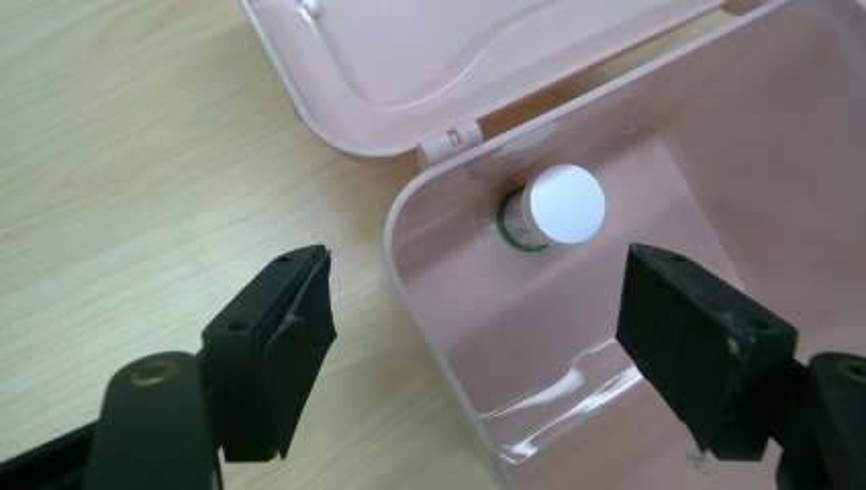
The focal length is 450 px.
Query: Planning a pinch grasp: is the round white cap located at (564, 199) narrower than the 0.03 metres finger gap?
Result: No
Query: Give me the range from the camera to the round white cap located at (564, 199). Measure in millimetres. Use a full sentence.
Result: The distance between the lens and the round white cap located at (564, 199) is 217 millimetres.
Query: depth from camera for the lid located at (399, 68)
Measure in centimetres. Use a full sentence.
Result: The estimated depth of the lid located at (399, 68) from the camera is 17.3 centimetres.
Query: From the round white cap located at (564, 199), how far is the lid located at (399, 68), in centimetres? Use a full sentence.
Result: A string stretched from the round white cap located at (564, 199) to the lid located at (399, 68) would measure 10.1 centimetres.
